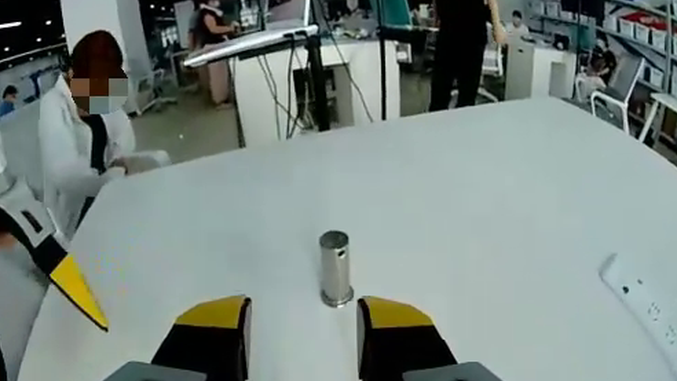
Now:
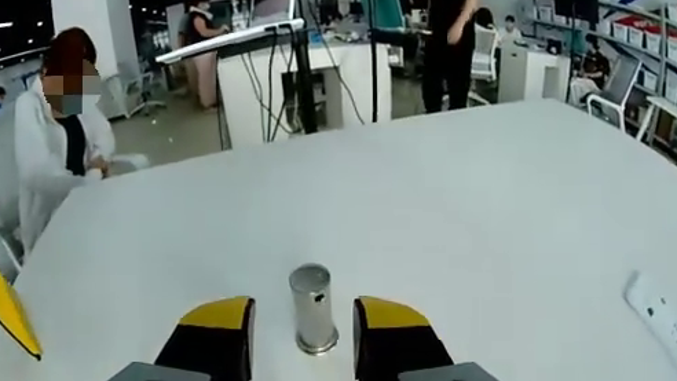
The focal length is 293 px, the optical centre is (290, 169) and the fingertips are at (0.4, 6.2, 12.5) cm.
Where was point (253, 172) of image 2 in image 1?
[271, 169]
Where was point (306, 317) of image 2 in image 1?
[330, 271]
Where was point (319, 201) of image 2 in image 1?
[334, 191]
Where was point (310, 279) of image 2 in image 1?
[334, 239]
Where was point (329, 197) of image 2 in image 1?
[343, 187]
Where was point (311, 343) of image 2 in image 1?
[332, 296]
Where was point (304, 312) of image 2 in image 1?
[328, 267]
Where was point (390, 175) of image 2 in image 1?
[396, 169]
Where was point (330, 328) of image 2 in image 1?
[347, 286]
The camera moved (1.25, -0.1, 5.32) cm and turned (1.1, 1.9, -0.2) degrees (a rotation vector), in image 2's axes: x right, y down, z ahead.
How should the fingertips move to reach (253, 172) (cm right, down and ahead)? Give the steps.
Same point in image 1: (271, 169)
Lens distortion: small
Corrected for the turn = (271, 169) rotated by (-1.1, -1.9, 0.2) degrees = (261, 175)
Shift in x = 261 - 253 = 8 px, too small to triangulate
Depth by eye: about 36.8 cm
Right of the camera = (x - centre x) * depth / focal length = (253 - 290) * 36.8 / 293 = -4.6 cm
Down from the camera = (y - centre y) * depth / focal length = (172 - 169) * 36.8 / 293 = 0.4 cm
From the fingertips = (right, down, depth) - fingertips = (-4.6, 0.4, 36.8) - (0.4, 6.2, 12.5) = (-5.0, -5.8, 24.3) cm
Between the fingers? no
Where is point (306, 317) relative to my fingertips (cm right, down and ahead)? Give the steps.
Same point in image 1: (330, 271)
Lens distortion: too large to triangulate
Depth by eye: about 13.4 cm
Right of the camera: about 0.8 cm
Down from the camera: about 7.4 cm
From the fingertips = (right, down, depth) - fingertips = (0.8, 7.4, 13.4) - (0.4, 6.2, 12.5) = (0.4, 1.2, 0.9) cm
Between the fingers? maybe
